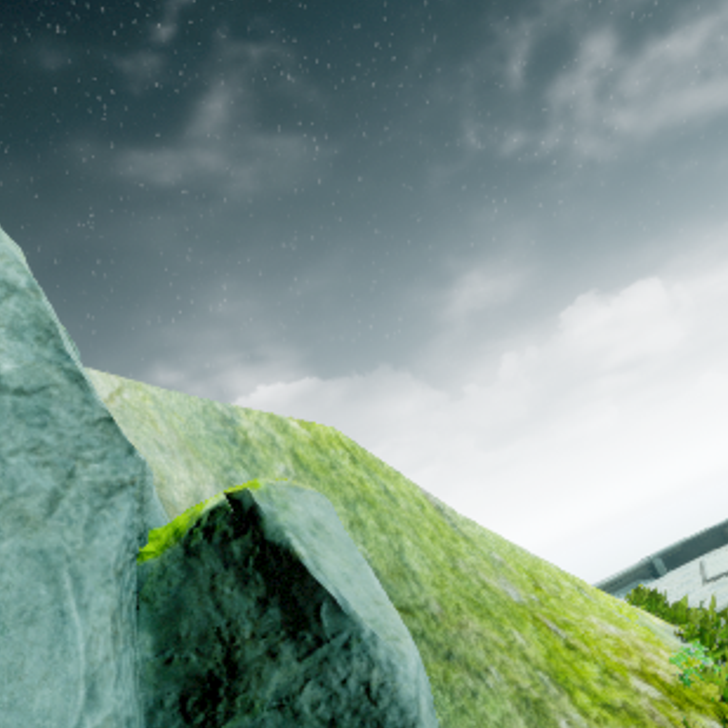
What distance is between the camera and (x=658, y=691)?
5.34 metres

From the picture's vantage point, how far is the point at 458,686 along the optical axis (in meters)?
4.99

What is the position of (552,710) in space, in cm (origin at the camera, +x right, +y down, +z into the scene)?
(128, 233, 485)

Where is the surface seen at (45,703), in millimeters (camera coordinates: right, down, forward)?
(-1063, 1195, 2908)

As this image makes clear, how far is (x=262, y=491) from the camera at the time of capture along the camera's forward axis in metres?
3.79

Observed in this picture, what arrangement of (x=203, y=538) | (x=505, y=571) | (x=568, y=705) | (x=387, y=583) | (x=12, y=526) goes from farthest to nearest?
(x=505, y=571), (x=387, y=583), (x=568, y=705), (x=203, y=538), (x=12, y=526)

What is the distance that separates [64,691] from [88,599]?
35cm

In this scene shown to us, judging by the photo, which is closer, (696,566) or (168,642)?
(168,642)

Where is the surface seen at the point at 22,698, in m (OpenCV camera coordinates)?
(-1.12, 1.15, 2.85)

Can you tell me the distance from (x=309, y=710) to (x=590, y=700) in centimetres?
271

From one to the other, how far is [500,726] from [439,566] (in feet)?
4.68

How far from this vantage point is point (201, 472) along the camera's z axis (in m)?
5.95

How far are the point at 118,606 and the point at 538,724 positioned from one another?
2.86m

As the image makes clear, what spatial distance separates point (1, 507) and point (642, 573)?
29.3m

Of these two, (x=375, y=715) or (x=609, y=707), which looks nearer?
(x=375, y=715)

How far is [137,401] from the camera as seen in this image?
20.7ft

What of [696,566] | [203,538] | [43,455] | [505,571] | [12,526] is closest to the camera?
[12,526]

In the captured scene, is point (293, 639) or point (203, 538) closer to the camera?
point (293, 639)

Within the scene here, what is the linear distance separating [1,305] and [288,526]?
1.51m

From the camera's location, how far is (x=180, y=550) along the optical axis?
3609 millimetres

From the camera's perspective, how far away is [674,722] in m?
5.01

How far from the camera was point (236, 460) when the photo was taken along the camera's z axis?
619 cm

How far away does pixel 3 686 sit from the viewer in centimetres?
283
